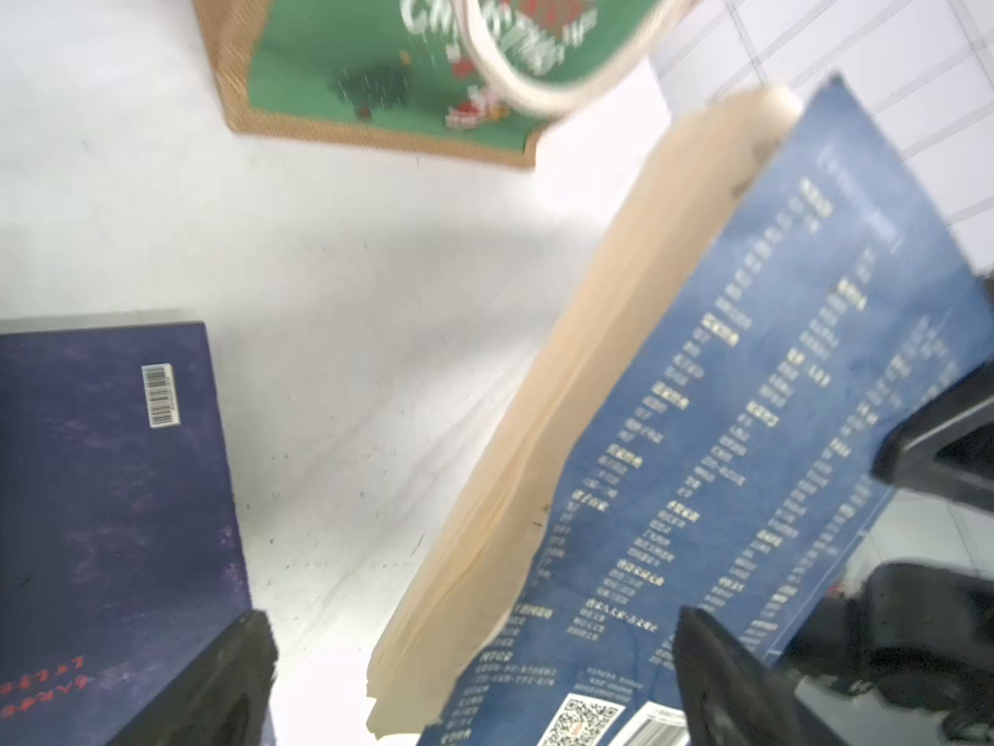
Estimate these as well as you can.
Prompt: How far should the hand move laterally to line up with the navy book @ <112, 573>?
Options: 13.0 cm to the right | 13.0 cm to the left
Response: 13.0 cm to the left

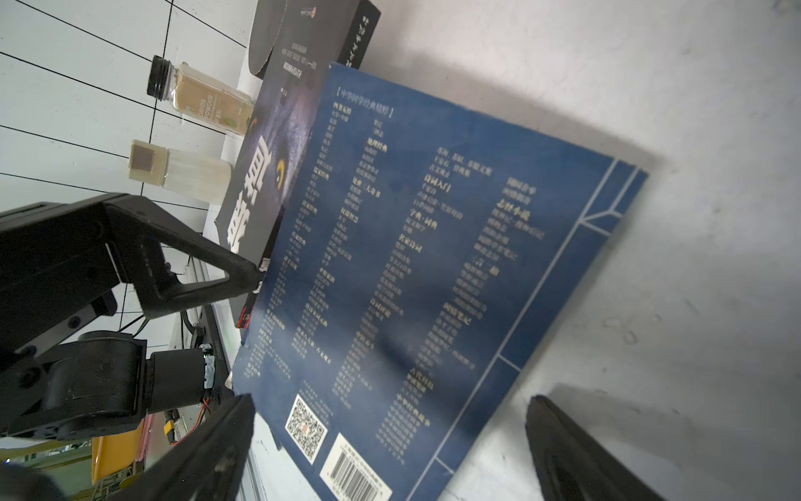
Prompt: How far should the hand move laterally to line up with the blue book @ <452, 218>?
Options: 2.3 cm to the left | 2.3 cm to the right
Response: 2.3 cm to the right

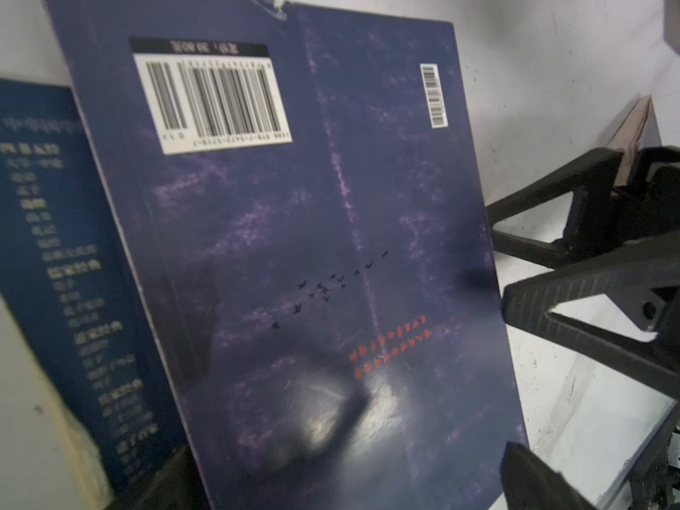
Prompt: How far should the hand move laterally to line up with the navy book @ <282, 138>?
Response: 1.9 cm to the left.

